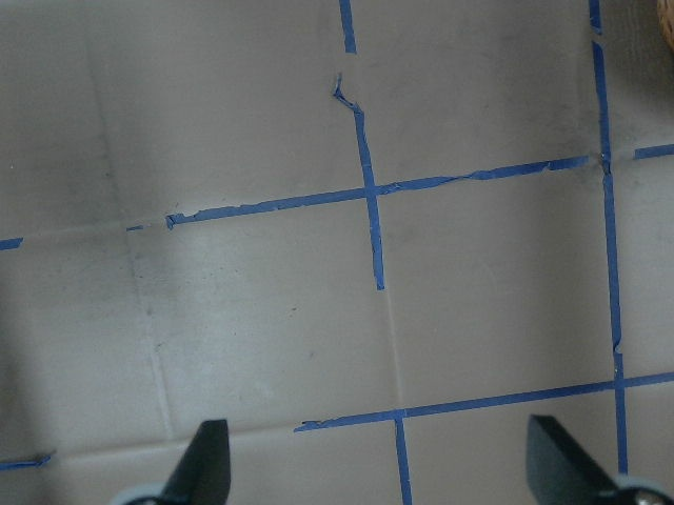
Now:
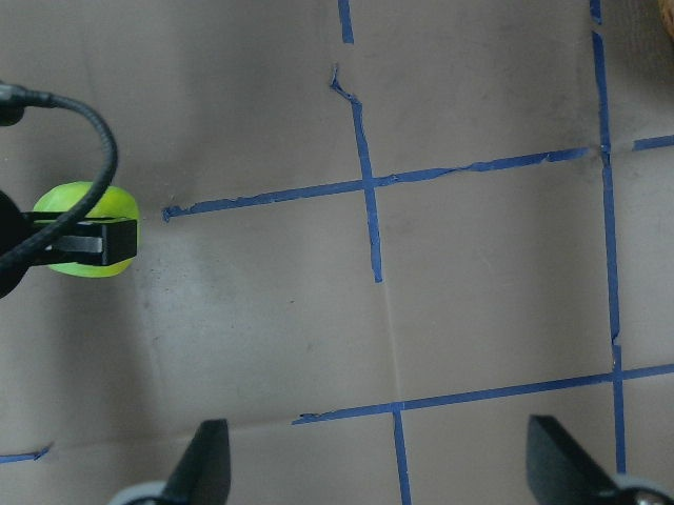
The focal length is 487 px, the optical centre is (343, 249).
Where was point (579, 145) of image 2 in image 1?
[580, 154]
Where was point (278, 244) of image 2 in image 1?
[281, 252]
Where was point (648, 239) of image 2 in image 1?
[649, 247]
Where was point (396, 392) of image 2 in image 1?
[398, 400]
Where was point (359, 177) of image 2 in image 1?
[361, 185]
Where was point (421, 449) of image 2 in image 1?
[423, 457]
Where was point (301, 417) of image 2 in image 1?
[303, 424]
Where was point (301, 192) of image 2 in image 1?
[304, 199]
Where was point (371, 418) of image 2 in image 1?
[373, 425]
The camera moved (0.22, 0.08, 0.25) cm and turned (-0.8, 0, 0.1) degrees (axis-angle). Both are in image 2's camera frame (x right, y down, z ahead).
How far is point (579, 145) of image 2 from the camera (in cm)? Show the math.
Match in image 1: (580, 154)
Lens distortion: small
Corrected for the turn = (580, 154) rotated by (0.8, 0, -0.1) degrees = (580, 147)
Parallax in y = 147 - 145 = 2 px, too small to triangulate
Estimated depth ≈ 48.0 cm
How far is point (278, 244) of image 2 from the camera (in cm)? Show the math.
Match in image 1: (281, 252)
Lens distortion: small
Corrected for the turn = (281, 252) rotated by (0.8, 0, -0.1) degrees = (281, 245)
Parallax in x = 281 - 278 = 3 px, too small to triangulate
Estimated depth ≈ 49.3 cm
